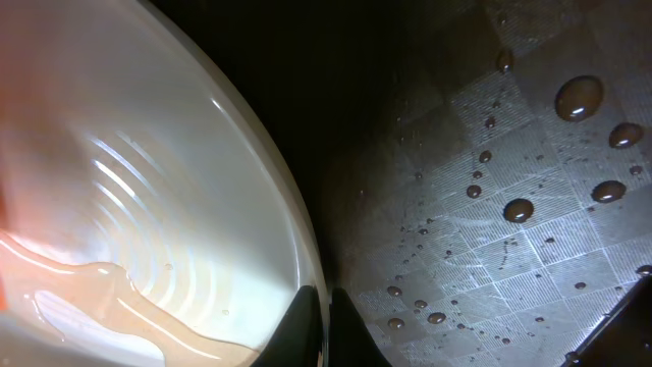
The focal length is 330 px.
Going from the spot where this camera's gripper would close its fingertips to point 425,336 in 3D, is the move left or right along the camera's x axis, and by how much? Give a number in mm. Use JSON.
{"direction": "right", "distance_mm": 32}

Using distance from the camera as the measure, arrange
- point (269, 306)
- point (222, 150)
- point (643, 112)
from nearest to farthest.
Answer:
point (643, 112)
point (222, 150)
point (269, 306)

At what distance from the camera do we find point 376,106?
0.07 m

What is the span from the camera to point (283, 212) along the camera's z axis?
9.1cm

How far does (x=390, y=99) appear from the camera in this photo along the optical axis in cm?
7.1

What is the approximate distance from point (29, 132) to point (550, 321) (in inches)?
6.10

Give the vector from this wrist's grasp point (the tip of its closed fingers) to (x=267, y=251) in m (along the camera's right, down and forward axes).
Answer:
(-0.016, -0.014, 0.004)

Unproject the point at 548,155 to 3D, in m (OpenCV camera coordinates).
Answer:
(0.048, -0.006, 0.070)

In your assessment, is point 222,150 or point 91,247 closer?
point 222,150

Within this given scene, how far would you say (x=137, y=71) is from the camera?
0.08m

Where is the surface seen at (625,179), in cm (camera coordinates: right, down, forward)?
(6.4, 0.0, 6.9)

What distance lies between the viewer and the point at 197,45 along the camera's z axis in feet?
0.24

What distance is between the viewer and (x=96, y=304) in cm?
12.3

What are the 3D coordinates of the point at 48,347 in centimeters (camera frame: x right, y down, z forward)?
(-11.1, 6.6, 13.2)

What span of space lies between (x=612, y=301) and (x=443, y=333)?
0.144ft

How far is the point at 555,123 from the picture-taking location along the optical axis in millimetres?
67

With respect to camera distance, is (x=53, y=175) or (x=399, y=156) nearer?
(x=399, y=156)

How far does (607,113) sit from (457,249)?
0.04 meters

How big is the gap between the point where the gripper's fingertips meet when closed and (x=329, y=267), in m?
0.01

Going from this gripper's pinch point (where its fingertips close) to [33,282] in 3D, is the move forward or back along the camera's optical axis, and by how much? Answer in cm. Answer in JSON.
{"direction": "forward", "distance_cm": 2.6}

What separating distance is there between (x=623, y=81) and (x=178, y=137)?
0.10 m

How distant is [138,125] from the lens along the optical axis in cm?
8.8

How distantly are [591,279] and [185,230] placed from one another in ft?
0.36

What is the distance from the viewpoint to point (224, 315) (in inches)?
4.52

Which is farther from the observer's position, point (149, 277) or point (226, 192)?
point (149, 277)

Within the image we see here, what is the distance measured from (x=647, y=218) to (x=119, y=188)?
0.14m

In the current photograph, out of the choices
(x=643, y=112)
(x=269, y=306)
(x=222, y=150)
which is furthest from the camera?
(x=269, y=306)
